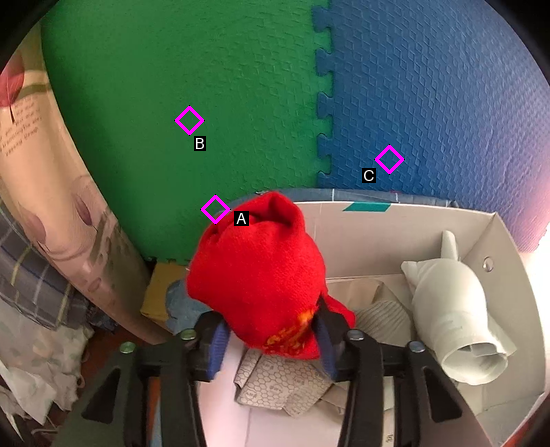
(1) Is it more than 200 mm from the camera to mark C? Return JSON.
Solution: {"value": true}
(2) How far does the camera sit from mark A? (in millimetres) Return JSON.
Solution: {"value_mm": 454}
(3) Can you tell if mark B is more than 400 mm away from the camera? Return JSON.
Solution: {"value": false}
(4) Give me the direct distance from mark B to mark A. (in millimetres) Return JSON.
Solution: {"value_mm": 206}
